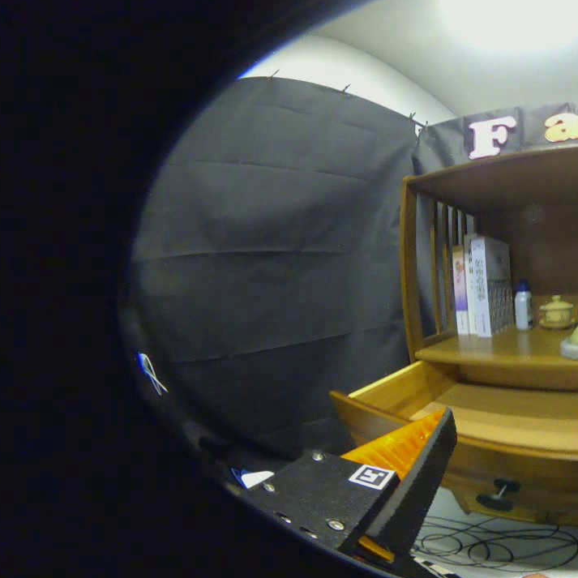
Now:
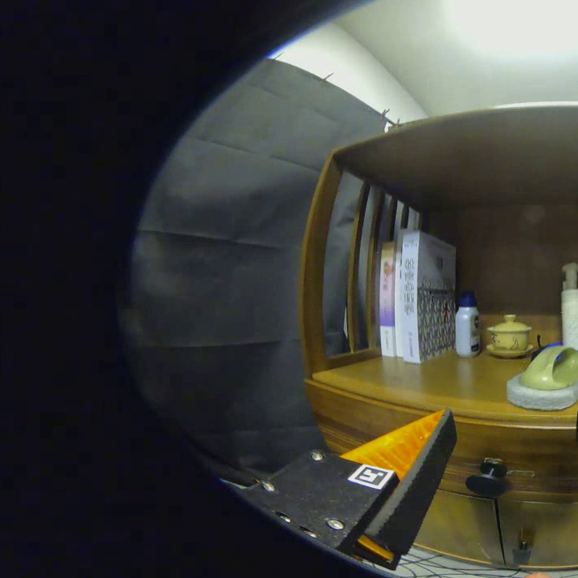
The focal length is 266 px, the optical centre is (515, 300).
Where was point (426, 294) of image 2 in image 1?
[492, 284]
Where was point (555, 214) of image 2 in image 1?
out of view
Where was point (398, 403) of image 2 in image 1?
[487, 361]
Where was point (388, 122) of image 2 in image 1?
[417, 125]
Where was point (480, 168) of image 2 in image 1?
[524, 185]
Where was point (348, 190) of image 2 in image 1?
[395, 193]
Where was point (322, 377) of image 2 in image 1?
[422, 354]
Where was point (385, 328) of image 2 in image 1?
[460, 313]
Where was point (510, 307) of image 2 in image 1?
[556, 290]
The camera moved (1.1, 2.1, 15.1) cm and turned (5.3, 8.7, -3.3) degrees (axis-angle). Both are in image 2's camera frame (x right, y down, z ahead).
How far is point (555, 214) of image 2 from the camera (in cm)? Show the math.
In image 1: out of view, so can't triangulate
Depth by eye ≈ 57.5 cm
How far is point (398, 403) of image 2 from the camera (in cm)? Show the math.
In image 1: (487, 361)
Lens distortion: too large to triangulate
Depth by eye ≈ 24.7 cm
